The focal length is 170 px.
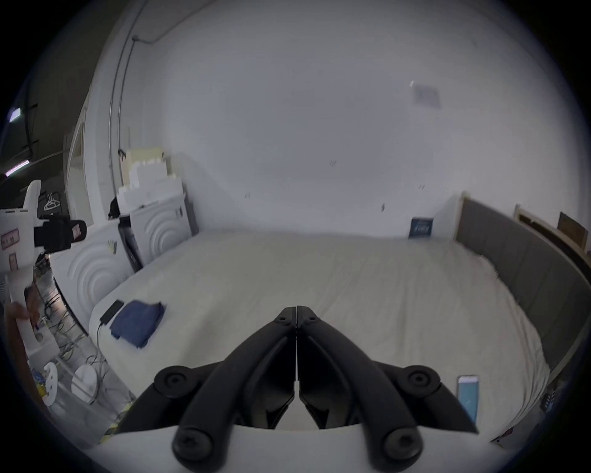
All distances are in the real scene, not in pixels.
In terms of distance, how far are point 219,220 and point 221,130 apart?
76.5cm

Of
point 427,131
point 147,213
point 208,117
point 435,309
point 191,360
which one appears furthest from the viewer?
point 208,117

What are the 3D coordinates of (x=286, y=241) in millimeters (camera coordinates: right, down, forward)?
(-55, 31, 1068)

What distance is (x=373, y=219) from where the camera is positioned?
110.8 centimetres

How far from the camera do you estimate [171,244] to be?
1.184 meters

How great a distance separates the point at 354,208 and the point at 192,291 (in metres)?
1.047

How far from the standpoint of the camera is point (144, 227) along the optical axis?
3.051ft

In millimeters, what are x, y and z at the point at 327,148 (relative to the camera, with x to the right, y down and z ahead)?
(208, -562, 1017)

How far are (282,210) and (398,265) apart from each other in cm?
85.0

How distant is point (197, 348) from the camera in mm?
400

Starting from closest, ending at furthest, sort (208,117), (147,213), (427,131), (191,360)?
(191,360) → (427,131) → (147,213) → (208,117)

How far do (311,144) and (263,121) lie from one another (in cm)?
38.7

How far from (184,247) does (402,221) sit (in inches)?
59.85

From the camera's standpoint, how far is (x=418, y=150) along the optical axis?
0.850 metres

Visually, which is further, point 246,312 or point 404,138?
point 404,138

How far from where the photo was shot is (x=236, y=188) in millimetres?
1284

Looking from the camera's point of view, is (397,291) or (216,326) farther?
(397,291)

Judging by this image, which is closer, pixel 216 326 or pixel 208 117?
pixel 216 326

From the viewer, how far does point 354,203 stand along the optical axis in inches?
43.57

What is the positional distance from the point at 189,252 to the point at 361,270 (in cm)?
99.8

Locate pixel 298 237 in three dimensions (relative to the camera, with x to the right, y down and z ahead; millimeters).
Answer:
(19, 3, 1125)

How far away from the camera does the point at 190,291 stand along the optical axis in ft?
2.102

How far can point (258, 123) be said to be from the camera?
1050 mm
